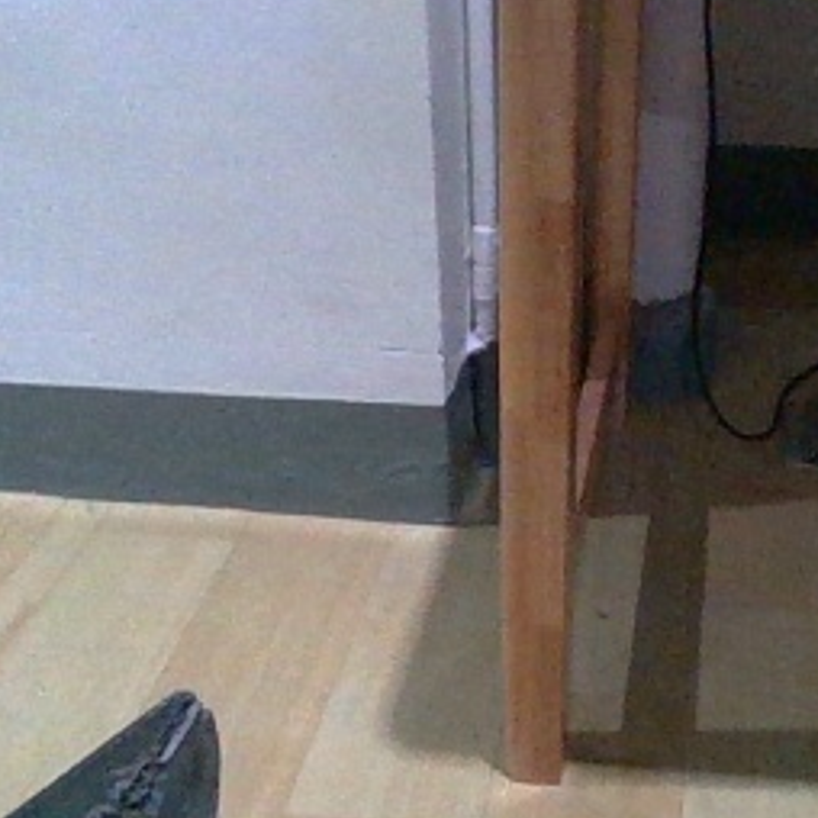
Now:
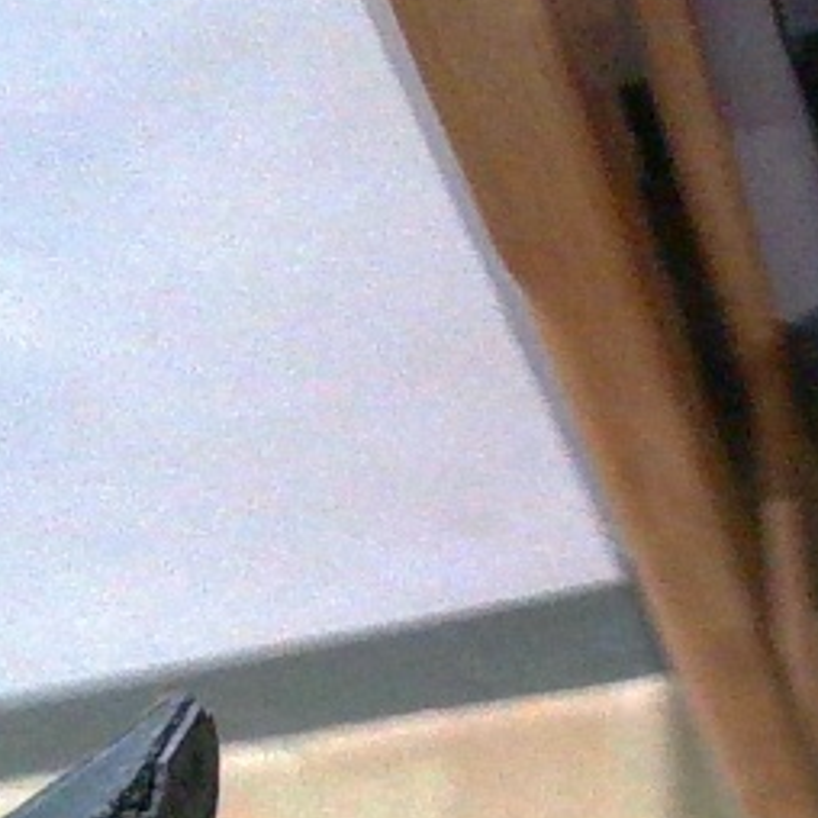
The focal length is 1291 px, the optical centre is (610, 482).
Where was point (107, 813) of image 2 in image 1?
on the gripper
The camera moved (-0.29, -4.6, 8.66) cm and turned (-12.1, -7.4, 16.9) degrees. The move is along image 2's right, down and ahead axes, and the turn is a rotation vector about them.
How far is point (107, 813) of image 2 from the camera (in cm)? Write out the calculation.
Same point in image 1: it moves with the camera, so can't triangulate
Estimated depth ≈ 8.2 cm
